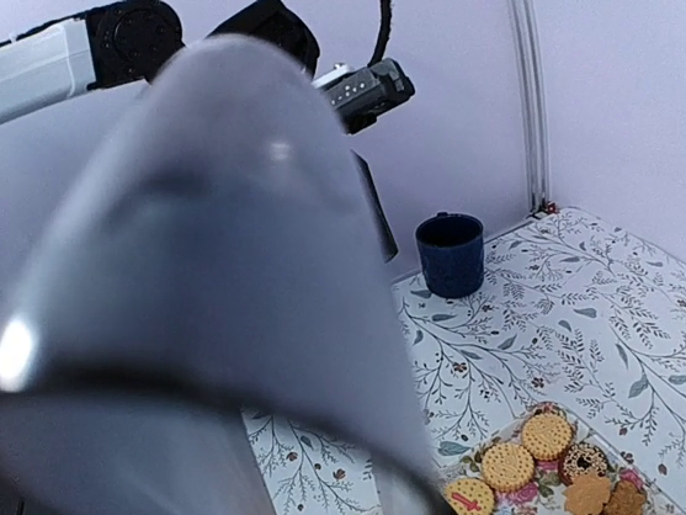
Input: If the orange cookie near 586,493 is tapped gently on its left side as the camera sees it, so it shifts a bit, are the dark blue cup and the orange cookie near 586,493 further apart or closer together afterwards?
Output: further apart
Input: If a pan meant to centre the tan swirl cookie near 506,462 went the right way but far too far, which edge of the view would the tan swirl cookie near 506,462 drift toward, right or left?
Output: left
Input: Zoomed in at the bottom of this image and scrolling up, which of the dark blue cup or the orange cookie near 586,493 comes into view first?
Output: the orange cookie
Input: If a report wrongly lists one of the dark blue cup or the orange cookie near 586,493 as the smaller, which one does it list?
Output: the dark blue cup
Input: Which one would leave more free room on a small plate if set down on it, the dark blue cup or the orange cookie near 586,493?
Output: the orange cookie
Input: If the arm drove the camera straight at either of the dark blue cup or the orange cookie near 586,493 at the same speed, which would leave more time to stop before impact?
Output: the dark blue cup
